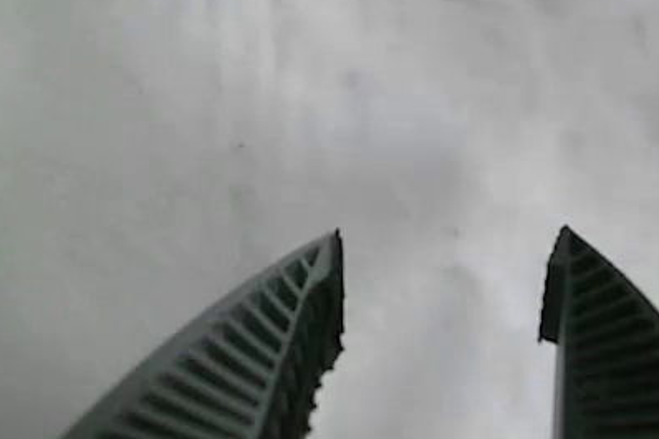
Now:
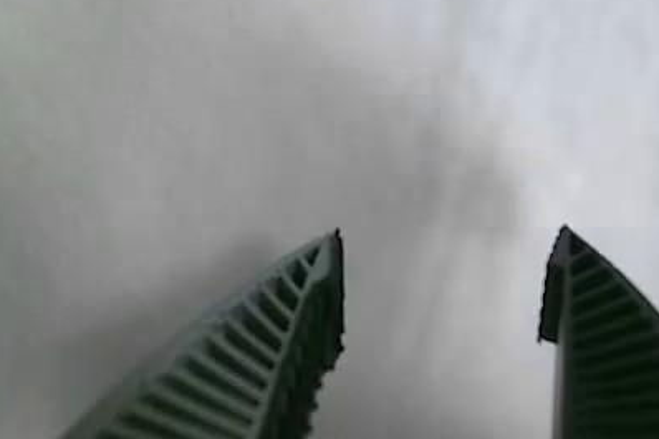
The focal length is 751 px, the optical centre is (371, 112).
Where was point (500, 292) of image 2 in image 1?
[357, 415]
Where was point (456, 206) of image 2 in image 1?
hidden
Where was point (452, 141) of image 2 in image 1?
hidden
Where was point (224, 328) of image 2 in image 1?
on the gripper
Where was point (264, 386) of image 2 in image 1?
on the gripper
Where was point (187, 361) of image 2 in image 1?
on the gripper
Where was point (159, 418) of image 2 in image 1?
on the gripper
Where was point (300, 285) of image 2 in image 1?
on the gripper
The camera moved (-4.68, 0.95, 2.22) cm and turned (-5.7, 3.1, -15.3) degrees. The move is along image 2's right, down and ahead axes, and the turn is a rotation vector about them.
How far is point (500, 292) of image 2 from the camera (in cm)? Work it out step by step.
Match in image 1: (357, 415)
Lens distortion: small
Corrected for the turn = (357, 415) rotated by (5.7, -3.1, 15.3) degrees = (250, 314)
Shift in x = 250 − 500 = -250 px
Pixels from centre = 250 − 371 = -121 px
Depth = (focal length × move right − pixels from centre × move ahead) / shift = (751 × (-4.68) − (-121) × 2.22) / (-250) = (-3514.68 − (-268.62)) / (-250) = -3246.06 / (-250) = 13.0 cm
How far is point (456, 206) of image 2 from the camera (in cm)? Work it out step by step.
Match in image 1: hidden, so can't triangulate
Estimated depth ≈ 12.8 cm
